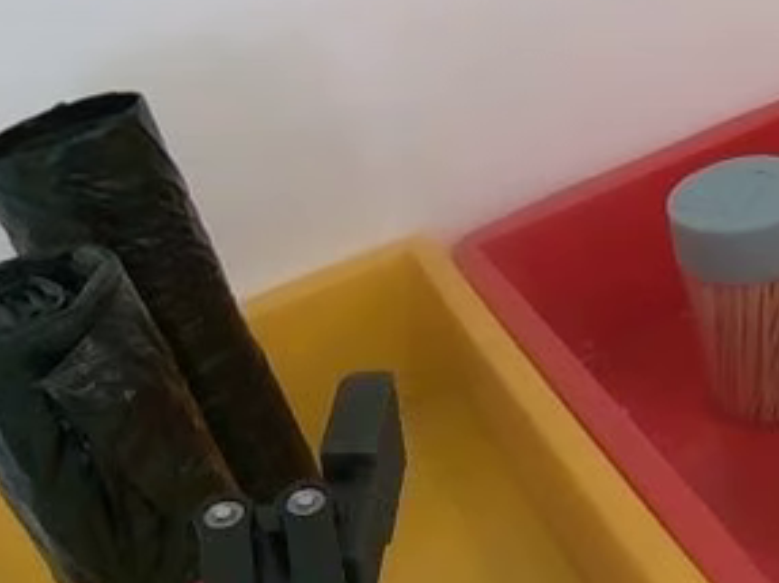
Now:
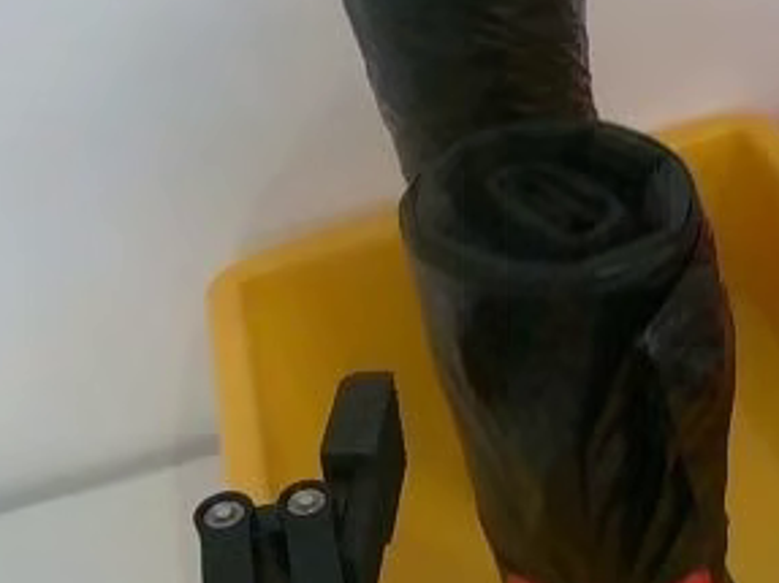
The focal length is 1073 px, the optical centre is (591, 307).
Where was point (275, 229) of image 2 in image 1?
hidden
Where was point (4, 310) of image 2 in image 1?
out of view
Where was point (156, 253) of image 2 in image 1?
out of view
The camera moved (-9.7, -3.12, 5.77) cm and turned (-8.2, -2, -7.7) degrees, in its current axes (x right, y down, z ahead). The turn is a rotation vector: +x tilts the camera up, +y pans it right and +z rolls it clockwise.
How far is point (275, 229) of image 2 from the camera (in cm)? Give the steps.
In image 1: hidden, so can't triangulate
Depth ≈ 34.6 cm
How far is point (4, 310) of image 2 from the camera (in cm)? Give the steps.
In image 1: out of view, so can't triangulate
Depth ≈ 33.0 cm
